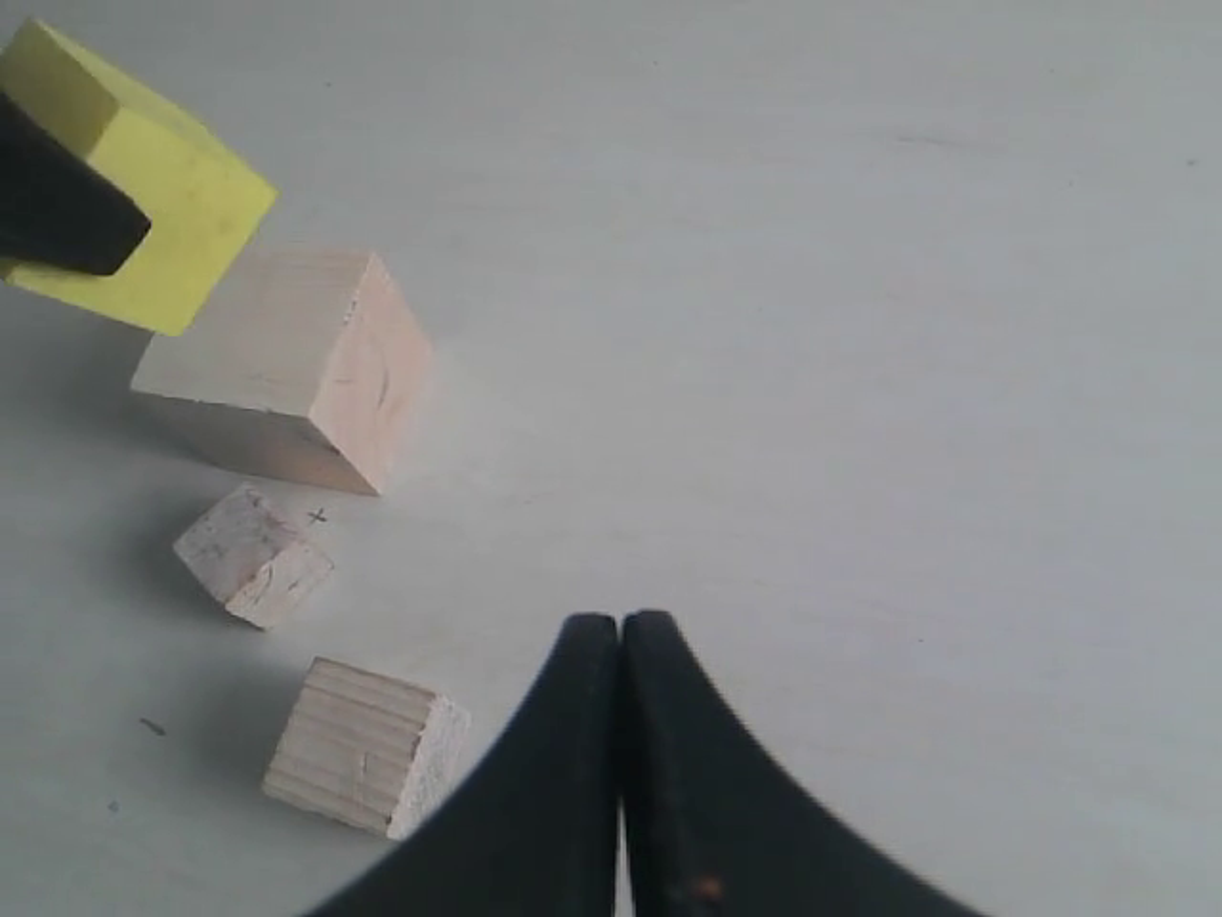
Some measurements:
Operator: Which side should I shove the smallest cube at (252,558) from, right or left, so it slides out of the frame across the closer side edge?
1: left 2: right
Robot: 2
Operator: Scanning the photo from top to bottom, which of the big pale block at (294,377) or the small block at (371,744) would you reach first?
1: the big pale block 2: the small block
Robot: 1
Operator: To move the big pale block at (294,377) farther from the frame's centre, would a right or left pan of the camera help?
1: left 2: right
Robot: 2
